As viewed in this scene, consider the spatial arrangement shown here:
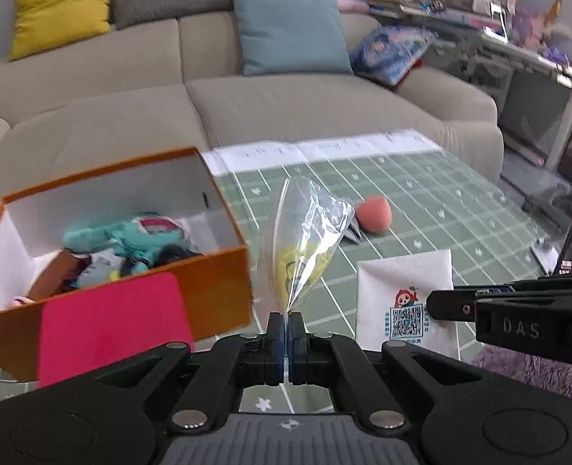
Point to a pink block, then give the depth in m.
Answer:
[113, 327], 0.201 m

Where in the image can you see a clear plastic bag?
[309,233]

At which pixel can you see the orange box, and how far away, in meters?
(217, 282), 0.282 meters

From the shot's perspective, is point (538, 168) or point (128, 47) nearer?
point (128, 47)

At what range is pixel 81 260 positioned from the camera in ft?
1.155

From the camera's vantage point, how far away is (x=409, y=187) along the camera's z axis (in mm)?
572

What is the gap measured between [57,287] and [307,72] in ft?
3.547

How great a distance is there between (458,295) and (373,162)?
0.501m

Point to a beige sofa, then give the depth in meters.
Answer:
(289,102), 0.865 meters

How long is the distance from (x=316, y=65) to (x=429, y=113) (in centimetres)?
44.1

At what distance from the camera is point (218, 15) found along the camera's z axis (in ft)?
3.534

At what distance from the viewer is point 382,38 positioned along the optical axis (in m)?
1.122

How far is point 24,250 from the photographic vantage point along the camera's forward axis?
367mm

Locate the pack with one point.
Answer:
(401, 300)

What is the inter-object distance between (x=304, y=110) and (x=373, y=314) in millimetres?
713

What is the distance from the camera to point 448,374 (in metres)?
0.073

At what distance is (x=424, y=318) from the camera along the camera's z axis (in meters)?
0.201

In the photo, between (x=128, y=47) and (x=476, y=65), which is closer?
(x=128, y=47)

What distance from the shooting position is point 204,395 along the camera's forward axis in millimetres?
66

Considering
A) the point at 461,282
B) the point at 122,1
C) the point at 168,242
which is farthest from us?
the point at 122,1

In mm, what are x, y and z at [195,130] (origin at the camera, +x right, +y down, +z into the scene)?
(-212, -238, 744)

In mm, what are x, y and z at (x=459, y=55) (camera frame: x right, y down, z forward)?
(762, -790, 1195)
